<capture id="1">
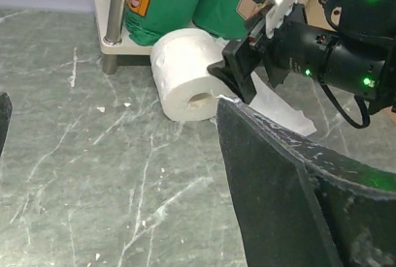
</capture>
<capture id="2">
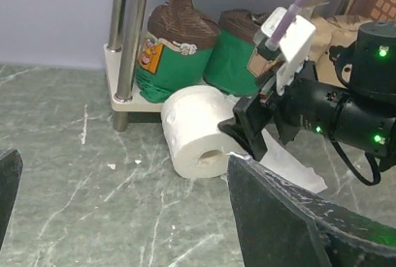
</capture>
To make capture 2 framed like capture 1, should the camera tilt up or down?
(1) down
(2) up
(1)
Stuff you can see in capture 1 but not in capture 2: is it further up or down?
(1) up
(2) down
(2)
